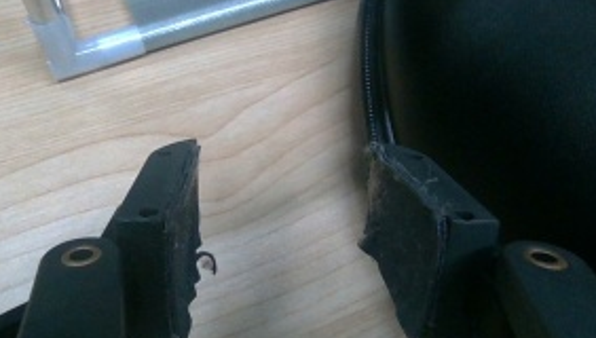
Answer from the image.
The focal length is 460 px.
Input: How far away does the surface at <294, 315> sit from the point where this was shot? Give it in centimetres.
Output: 13.2 cm or so.
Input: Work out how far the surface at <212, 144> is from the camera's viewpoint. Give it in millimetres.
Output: Its depth is about 158 mm.
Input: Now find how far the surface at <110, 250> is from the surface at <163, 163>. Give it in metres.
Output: The distance is about 0.027 m.
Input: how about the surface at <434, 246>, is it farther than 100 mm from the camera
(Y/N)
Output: N.
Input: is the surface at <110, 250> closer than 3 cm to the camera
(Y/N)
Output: N.
